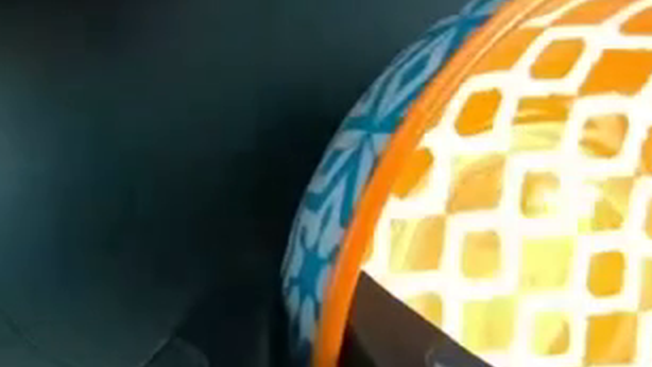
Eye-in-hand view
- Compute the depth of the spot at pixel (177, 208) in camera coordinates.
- The spot at pixel (177, 208) lies at roughly 141 mm from the camera.
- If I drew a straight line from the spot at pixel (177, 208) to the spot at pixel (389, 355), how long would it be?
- Going straight from the spot at pixel (177, 208) to the spot at pixel (389, 355) covers 79 mm.
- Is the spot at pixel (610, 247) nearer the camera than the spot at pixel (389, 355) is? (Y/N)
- N
